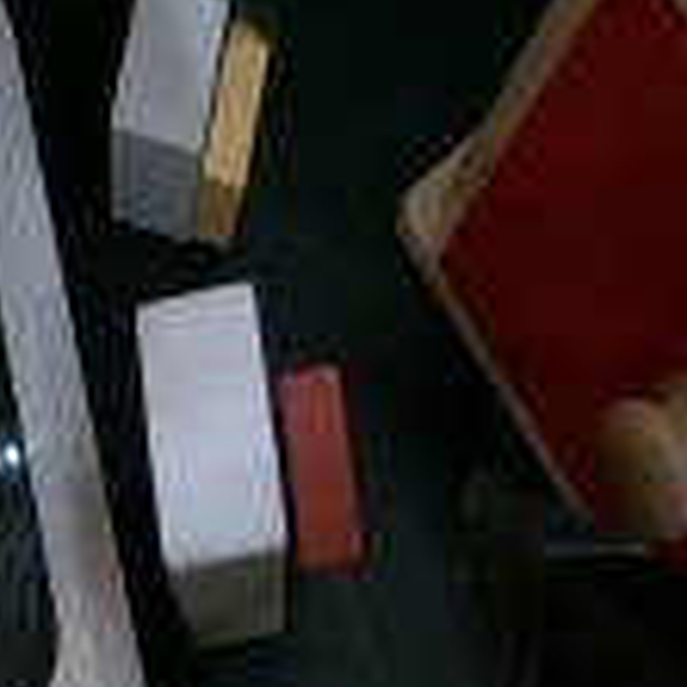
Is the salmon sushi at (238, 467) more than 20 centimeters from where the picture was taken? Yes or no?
no
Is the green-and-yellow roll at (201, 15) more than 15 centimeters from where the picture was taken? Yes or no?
yes
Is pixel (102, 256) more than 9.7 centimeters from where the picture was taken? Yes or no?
yes
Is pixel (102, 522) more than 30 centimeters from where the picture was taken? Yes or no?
no
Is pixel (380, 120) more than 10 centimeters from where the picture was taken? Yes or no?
yes
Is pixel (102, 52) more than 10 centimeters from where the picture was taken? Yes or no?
yes
